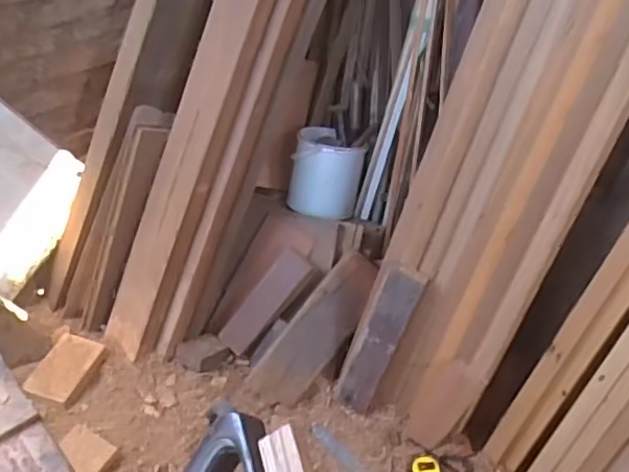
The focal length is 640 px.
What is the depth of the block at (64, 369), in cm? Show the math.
Edge pixels: (90, 339), (43, 398)
Actual size ≈ 16.6 cm
Size in the image = sqrt((90 - 43)^2 + (398 - 339)^2) = 75 px
Depth = focal length * actual size / size in the image = 640 * 16.6 / 75 = 141.7 cm
